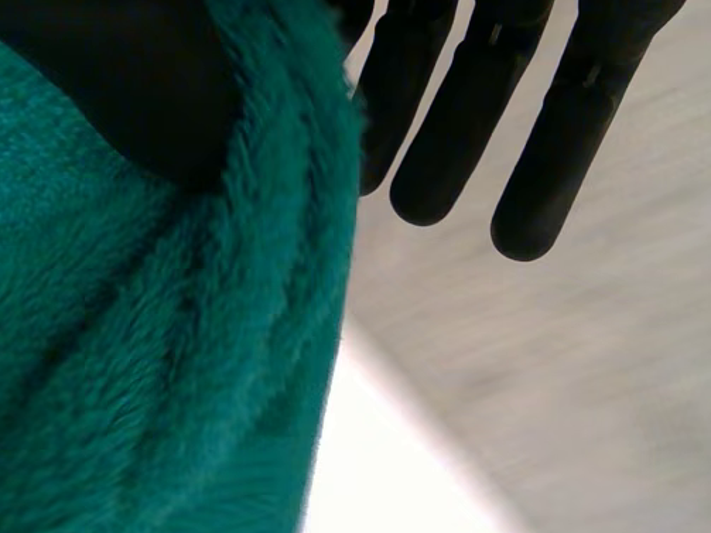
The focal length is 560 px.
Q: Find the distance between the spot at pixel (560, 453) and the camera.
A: around 467 millimetres
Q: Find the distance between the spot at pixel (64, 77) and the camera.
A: around 60 millimetres
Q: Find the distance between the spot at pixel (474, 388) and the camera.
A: around 500 millimetres
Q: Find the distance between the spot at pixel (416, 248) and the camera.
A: around 525 millimetres
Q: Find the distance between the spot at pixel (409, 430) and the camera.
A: around 518 millimetres
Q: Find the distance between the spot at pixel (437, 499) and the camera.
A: around 495 millimetres
